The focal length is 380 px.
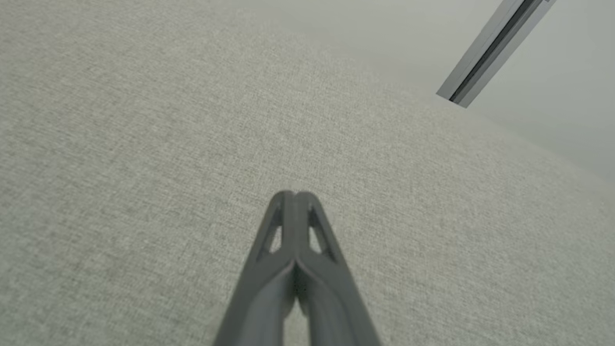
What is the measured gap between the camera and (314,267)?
0.257ft

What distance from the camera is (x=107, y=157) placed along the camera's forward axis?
0.179m

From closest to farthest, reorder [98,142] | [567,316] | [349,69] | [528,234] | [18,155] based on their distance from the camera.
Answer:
[18,155] → [98,142] → [567,316] → [528,234] → [349,69]

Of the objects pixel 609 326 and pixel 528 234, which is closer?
pixel 609 326

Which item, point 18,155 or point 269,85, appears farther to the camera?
point 269,85

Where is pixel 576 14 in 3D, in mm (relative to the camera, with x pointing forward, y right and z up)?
(612, 435, 257)

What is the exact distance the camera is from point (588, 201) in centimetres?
33.7

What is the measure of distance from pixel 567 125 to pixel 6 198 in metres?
0.845

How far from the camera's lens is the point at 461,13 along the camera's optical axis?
635 millimetres

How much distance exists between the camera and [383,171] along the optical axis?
0.252 meters

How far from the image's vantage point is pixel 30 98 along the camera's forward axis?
0.188 metres

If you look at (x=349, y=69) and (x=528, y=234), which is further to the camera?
(x=349, y=69)

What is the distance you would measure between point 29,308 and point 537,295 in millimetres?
247

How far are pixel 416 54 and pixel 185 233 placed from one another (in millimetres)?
624

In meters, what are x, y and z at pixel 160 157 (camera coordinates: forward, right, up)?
(0.190, -0.073, 0.008)

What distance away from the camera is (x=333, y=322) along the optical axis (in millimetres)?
68

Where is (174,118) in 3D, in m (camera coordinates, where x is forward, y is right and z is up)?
(0.214, -0.074, 0.030)

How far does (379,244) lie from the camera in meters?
0.203

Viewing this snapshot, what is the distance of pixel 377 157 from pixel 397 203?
4.2 centimetres

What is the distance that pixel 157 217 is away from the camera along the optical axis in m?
0.166

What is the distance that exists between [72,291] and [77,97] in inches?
4.37

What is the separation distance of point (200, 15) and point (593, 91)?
2.272 ft

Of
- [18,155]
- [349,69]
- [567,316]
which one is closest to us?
[18,155]
